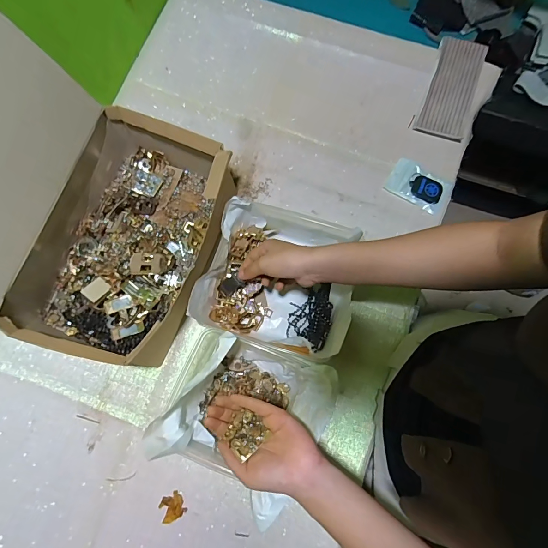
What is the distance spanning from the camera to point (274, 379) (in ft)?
1.649

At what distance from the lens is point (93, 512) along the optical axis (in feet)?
1.542

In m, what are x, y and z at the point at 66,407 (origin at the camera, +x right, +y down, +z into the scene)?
(-0.305, 0.198, 0.510)

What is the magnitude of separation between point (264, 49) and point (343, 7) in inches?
14.49

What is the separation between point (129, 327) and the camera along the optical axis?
478mm

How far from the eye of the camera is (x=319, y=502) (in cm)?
33.3

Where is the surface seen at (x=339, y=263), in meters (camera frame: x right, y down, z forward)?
(0.076, -0.011, 0.406)

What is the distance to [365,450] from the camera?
478mm

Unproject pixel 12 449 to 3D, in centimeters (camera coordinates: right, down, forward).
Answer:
(-37.6, 25.4, 49.7)

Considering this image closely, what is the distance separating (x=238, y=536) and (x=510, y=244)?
0.489 meters

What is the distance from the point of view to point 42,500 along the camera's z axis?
47.8 cm

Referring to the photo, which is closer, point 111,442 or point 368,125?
point 111,442

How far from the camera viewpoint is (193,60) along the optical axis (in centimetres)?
66.1

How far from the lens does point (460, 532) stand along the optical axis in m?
0.239

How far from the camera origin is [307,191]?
596 mm

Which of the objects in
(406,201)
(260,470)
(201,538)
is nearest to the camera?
(260,470)

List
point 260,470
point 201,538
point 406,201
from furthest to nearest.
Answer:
point 406,201, point 201,538, point 260,470

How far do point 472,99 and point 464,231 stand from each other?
14.84 inches

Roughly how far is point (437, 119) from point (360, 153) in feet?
0.462

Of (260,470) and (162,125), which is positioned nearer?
(260,470)

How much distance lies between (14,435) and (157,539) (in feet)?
0.839

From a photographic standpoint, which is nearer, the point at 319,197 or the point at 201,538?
the point at 201,538

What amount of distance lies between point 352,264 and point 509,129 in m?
0.599
